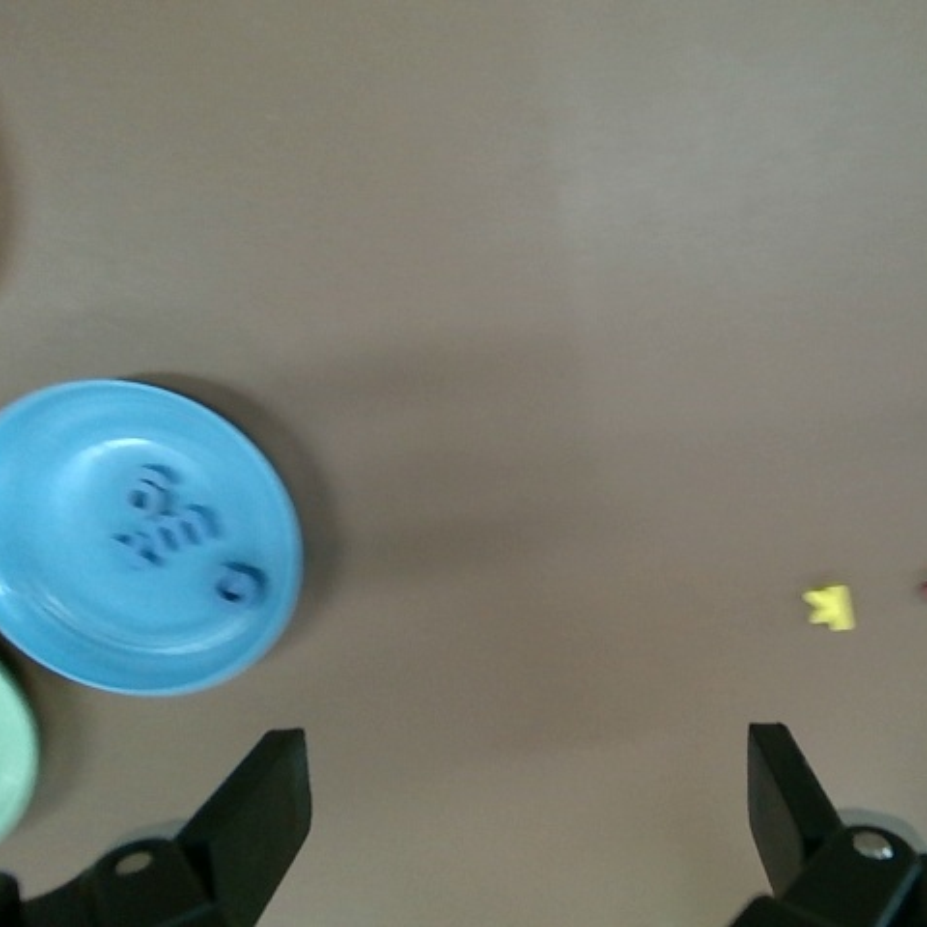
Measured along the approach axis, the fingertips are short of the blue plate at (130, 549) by 29.3 centimetres.
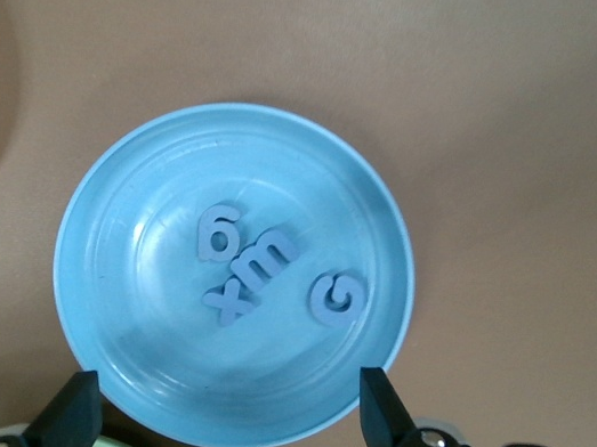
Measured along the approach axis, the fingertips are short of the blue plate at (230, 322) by 9.8 centimetres.
